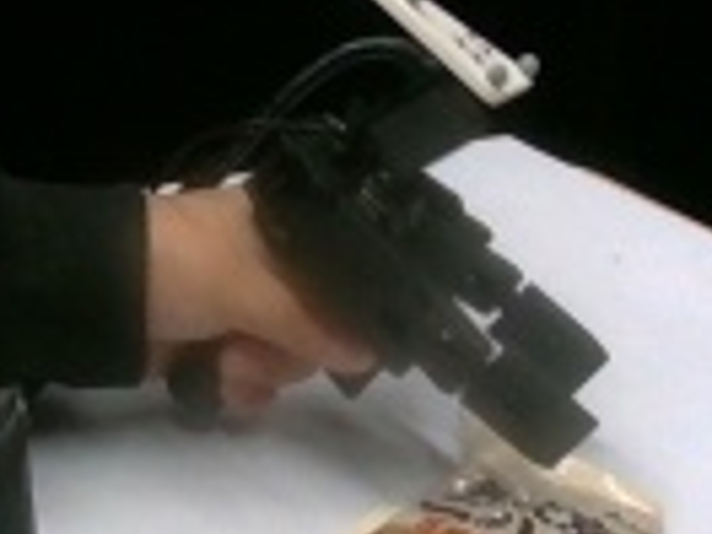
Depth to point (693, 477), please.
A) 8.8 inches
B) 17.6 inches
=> B) 17.6 inches
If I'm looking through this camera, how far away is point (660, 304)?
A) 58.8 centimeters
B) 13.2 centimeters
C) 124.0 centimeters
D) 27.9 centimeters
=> A) 58.8 centimeters
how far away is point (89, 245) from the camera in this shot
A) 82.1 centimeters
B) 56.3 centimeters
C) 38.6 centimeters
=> C) 38.6 centimeters
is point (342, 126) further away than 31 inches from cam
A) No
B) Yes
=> A) No
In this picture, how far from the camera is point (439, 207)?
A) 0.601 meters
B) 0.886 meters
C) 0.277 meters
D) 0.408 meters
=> D) 0.408 meters
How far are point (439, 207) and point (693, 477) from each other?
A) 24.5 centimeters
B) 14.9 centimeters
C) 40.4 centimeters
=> B) 14.9 centimeters
